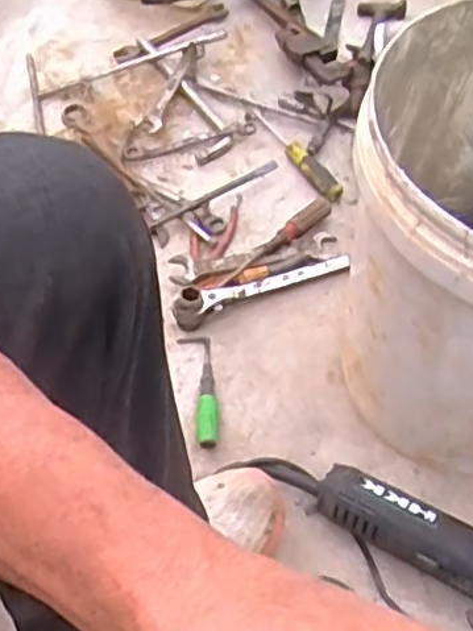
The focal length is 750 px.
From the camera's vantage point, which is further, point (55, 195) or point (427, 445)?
point (427, 445)

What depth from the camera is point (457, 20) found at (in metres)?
0.608

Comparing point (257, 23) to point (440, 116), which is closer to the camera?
point (440, 116)

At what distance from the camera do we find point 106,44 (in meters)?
1.093

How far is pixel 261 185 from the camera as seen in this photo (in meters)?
0.965

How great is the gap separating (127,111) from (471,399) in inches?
24.88

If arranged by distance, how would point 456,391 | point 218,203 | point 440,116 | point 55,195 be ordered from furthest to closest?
1. point 218,203
2. point 440,116
3. point 456,391
4. point 55,195

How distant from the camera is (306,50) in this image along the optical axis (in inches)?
40.16

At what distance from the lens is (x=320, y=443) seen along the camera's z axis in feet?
2.551

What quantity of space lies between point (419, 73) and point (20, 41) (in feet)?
2.304

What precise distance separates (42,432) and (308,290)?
26.64 inches

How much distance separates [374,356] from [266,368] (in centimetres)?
16.6

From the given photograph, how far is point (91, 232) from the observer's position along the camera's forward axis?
327 mm

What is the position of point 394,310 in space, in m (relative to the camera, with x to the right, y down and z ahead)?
(0.129, -0.004, 0.610)

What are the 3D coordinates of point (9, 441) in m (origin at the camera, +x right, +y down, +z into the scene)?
(-0.066, 0.037, 0.222)

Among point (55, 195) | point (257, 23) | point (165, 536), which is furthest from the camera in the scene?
point (257, 23)

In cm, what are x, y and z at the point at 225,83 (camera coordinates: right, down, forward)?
(-1.4, -32.3, 105.4)

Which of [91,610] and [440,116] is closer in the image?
[91,610]

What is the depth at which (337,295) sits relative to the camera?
34.43 inches

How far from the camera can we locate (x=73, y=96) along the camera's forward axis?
3.418 ft

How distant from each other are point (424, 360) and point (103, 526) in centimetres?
44.6

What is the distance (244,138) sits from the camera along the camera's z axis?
39.20 inches
